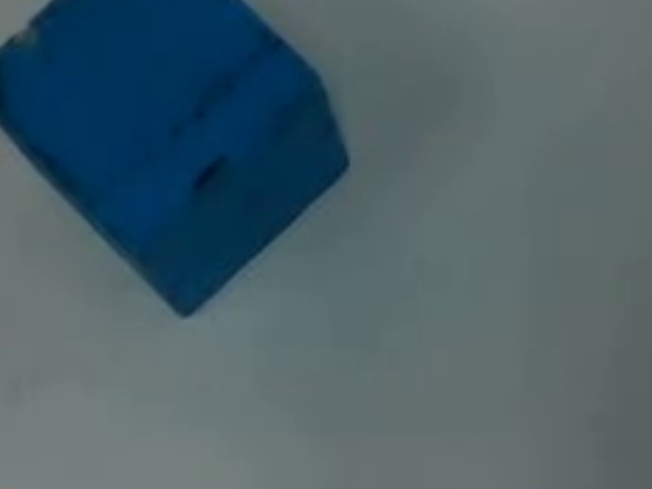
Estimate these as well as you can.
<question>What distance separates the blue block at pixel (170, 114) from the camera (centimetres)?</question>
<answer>approx. 32 centimetres</answer>
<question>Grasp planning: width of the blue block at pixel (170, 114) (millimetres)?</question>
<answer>approx. 64 millimetres</answer>
